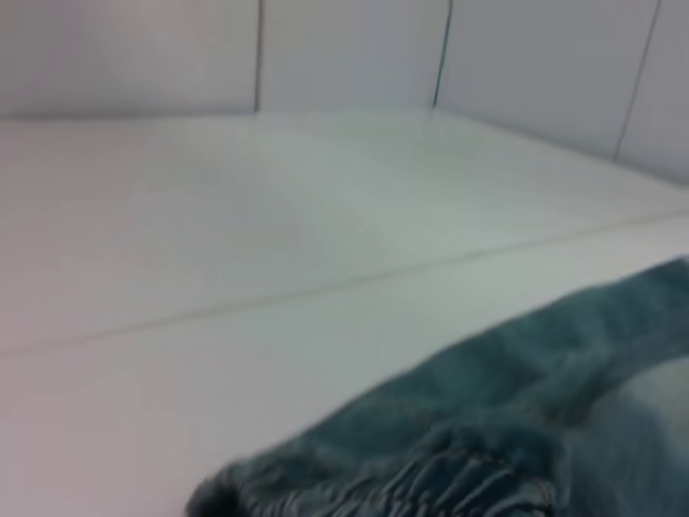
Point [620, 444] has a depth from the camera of 0.344m.
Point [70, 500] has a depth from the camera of 0.304m.
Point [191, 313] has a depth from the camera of 0.469m.
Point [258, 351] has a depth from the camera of 0.433m.
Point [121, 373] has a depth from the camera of 0.396m.
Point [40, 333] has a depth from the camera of 0.427m.
